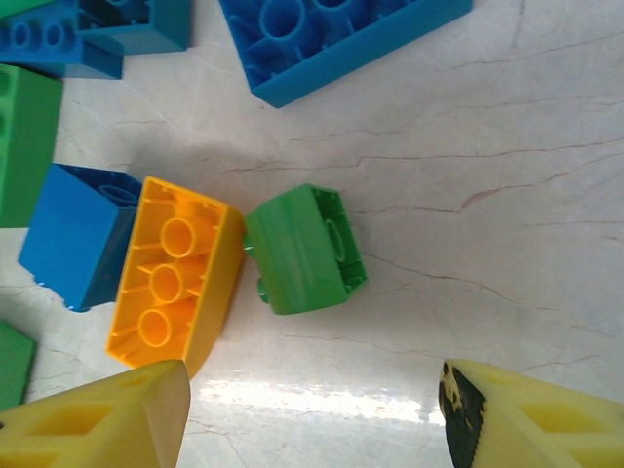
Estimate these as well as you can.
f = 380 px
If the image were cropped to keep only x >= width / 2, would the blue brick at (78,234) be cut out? Yes.
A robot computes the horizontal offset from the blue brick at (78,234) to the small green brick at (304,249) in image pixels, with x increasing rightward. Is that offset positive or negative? Positive.
